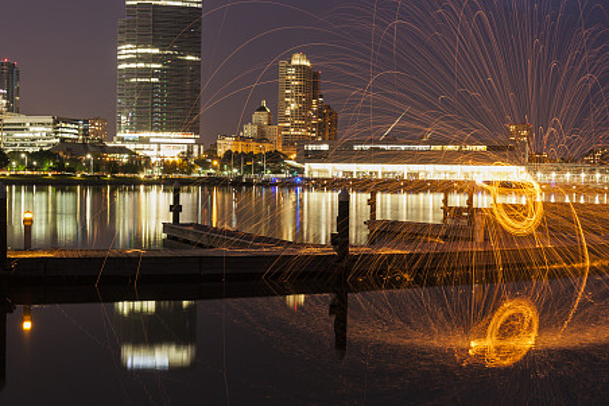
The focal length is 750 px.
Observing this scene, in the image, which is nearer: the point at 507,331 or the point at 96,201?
the point at 507,331

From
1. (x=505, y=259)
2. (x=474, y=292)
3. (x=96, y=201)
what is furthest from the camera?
(x=96, y=201)

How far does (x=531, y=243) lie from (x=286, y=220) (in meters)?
23.1

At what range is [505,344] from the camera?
14.1m

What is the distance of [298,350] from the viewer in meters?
13.5

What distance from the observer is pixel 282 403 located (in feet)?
33.0

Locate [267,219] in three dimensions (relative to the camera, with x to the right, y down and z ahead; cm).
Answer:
(-245, 107, 4916)

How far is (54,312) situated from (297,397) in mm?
8207

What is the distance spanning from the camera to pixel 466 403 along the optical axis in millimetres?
10197

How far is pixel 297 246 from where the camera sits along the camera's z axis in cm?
2424

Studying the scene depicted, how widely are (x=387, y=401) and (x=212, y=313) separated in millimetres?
7307

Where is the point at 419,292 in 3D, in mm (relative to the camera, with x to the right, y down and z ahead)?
(3052, 2378, 20283)

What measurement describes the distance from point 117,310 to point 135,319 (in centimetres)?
101

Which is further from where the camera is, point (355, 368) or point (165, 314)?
point (165, 314)

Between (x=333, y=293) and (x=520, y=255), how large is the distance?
7.83m

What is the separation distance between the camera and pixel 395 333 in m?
15.0

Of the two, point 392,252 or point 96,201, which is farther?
point 96,201

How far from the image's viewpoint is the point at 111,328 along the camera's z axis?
1493 cm

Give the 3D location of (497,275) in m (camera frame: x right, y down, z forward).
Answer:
(5.87, 2.23, 23.40)

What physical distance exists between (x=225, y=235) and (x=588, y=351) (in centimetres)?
1597

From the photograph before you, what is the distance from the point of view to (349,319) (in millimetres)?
16513

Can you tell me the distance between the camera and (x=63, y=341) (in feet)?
44.8

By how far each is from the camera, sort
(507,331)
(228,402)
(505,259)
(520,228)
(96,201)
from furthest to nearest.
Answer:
(96,201)
(520,228)
(505,259)
(507,331)
(228,402)
